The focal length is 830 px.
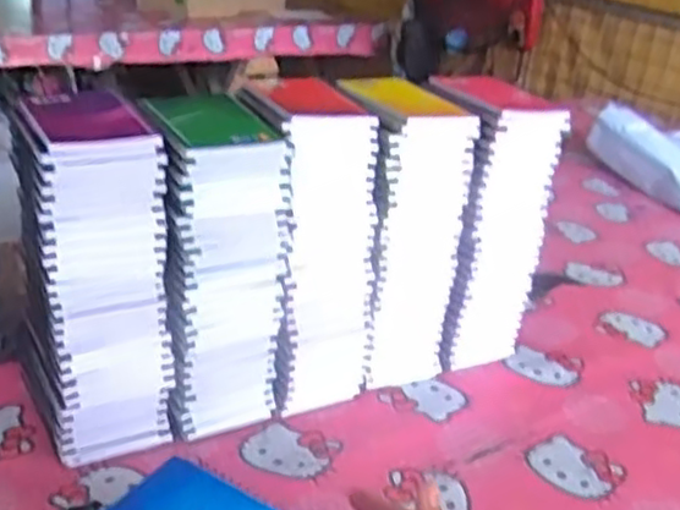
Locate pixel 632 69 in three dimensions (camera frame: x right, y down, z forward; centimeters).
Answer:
(77.2, -49.0, 215.5)

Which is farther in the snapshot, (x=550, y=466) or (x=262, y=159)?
(x=550, y=466)

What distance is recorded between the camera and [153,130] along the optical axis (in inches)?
25.14

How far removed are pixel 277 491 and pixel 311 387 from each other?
122 mm

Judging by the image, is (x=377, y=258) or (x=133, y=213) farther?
(x=377, y=258)

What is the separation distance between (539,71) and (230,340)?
1.95 metres

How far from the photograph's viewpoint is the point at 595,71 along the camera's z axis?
2263mm

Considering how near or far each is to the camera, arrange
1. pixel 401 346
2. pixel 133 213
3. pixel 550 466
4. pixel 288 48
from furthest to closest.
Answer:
pixel 288 48, pixel 401 346, pixel 550 466, pixel 133 213

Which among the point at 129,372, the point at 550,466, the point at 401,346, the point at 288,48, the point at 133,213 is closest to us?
the point at 133,213

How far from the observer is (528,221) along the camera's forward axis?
841mm

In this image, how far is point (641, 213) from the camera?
1392 mm

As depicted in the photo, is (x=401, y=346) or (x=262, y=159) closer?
(x=262, y=159)

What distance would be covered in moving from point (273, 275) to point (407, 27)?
7.258ft

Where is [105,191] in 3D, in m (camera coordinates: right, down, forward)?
(-0.174, -0.047, 0.613)

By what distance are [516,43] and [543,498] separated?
197.2 centimetres

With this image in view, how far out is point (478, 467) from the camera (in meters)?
0.75

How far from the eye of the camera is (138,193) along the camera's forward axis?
0.62 meters

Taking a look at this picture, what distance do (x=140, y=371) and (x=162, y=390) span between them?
0.099ft

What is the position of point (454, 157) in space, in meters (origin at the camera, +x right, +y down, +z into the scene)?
(0.108, -0.092, 0.773)

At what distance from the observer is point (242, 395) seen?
766 millimetres

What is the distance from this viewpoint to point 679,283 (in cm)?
113.5

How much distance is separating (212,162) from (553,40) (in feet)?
6.43

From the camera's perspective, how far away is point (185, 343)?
2.325ft
